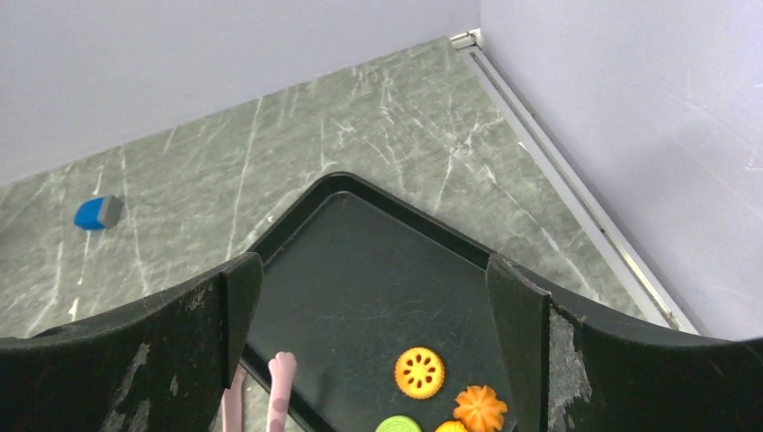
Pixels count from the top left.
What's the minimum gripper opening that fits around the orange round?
4.7cm
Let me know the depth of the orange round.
36.3cm
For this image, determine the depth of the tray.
44.8cm
